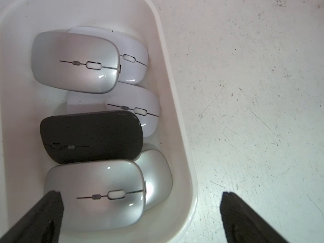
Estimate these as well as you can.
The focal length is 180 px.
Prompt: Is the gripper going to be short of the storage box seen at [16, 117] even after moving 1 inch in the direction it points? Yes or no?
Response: yes

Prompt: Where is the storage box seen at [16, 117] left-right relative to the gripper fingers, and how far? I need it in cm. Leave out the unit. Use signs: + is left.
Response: +12.8

